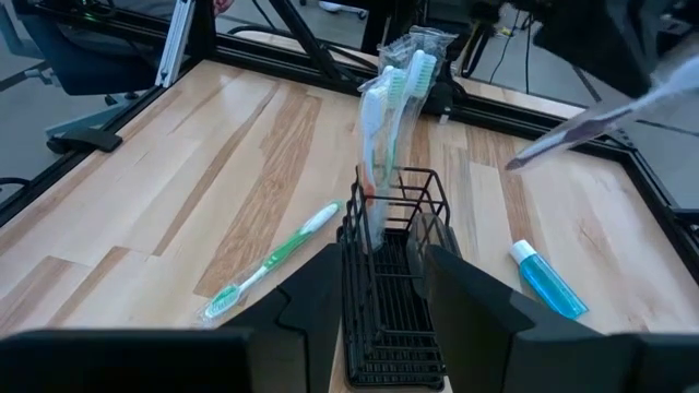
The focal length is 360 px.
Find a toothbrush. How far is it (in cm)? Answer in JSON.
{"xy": [224, 300], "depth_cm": 30.3}
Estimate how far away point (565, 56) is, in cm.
24.4
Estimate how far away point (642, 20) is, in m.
0.218
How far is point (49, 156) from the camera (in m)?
1.466
